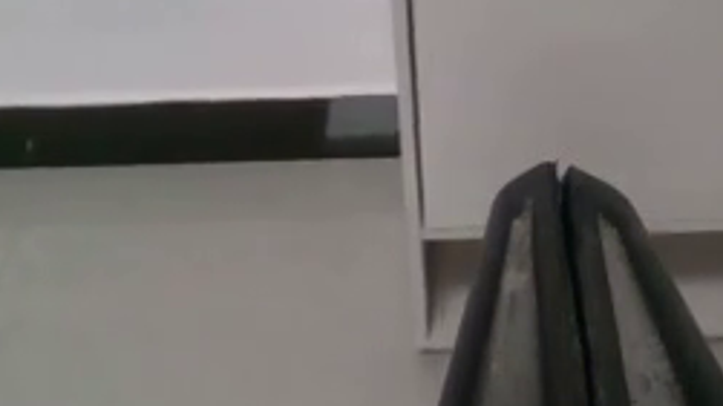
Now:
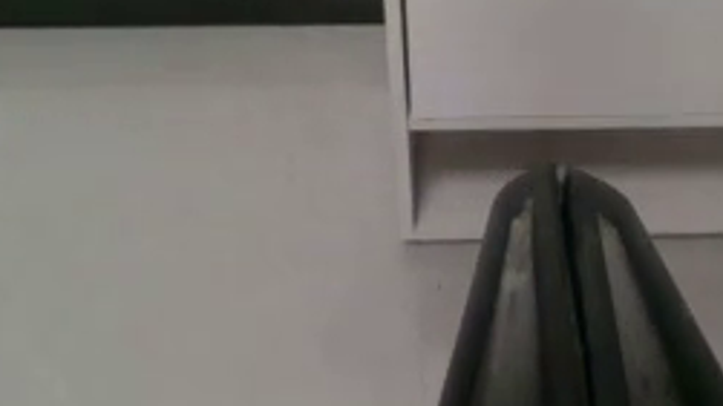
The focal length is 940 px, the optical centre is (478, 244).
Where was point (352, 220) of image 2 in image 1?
[370, 332]
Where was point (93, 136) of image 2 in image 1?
[128, 261]
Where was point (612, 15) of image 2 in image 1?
[603, 131]
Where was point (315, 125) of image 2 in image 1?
[334, 247]
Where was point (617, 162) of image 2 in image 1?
hidden
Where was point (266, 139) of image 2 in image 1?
[289, 261]
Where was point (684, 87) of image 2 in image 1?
[672, 196]
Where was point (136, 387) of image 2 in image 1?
out of view
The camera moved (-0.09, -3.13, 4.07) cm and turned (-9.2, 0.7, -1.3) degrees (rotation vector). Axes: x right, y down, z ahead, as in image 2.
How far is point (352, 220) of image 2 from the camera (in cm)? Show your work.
Same point in image 1: (370, 332)
Lens distortion: small
With the camera's turn undone = (370, 332) rotated by (9.2, -0.7, 1.3) degrees = (358, 178)
Parallax in y = 178 - 220 = -42 px
Pixels from centre = 178 - 244 = -66 px
Depth = (focal length * move down - pixels from centre * move ahead) / parallax = (940 * (-3.13) - (-66) * 4.07) / (-42) = (-2942.2 - (-268.62)) / (-42) = -2673.58 / (-42) = 63.7 cm
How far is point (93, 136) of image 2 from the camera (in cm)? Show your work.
Same point in image 1: (128, 261)
Lens distortion: small
With the camera's turn undone = (128, 261) rotated by (9.2, -0.7, 1.3) degrees = (112, 101)
Parallax in y = 101 - 136 = -35 px
Pixels from centre = 101 - 244 = -143 px
Depth = (focal length * move down - pixels from centre * move ahead) / parallax = (940 * (-3.13) - (-143) * 4.07) / (-35) = (-2942.2 - (-582.01)) / (-35) = -2360.19 / (-35) = 67.4 cm
